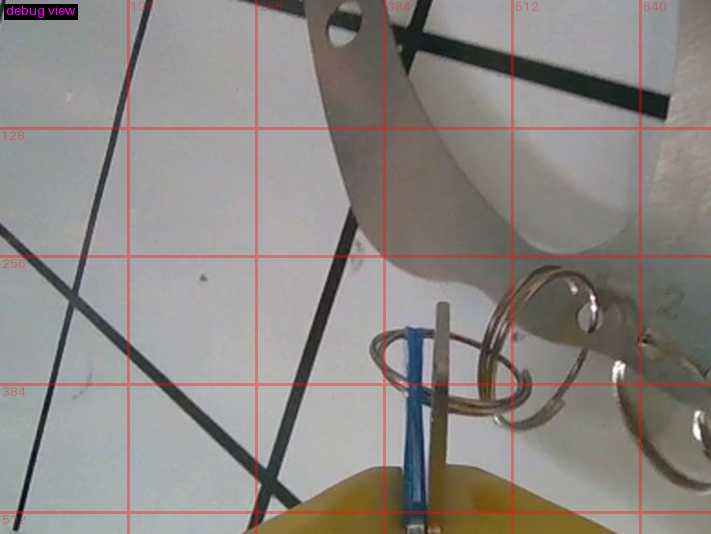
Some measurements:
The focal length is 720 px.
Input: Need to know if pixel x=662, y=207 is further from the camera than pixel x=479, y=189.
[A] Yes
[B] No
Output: B
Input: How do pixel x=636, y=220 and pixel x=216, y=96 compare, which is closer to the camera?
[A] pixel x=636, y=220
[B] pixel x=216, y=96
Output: A
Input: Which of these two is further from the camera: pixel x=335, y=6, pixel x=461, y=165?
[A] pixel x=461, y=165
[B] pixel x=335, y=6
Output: B
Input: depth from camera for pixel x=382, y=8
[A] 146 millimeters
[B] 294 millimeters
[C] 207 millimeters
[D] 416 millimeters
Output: A
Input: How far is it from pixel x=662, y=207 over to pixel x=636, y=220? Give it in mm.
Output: 4 millimeters
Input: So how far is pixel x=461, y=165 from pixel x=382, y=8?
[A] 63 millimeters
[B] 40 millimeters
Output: B
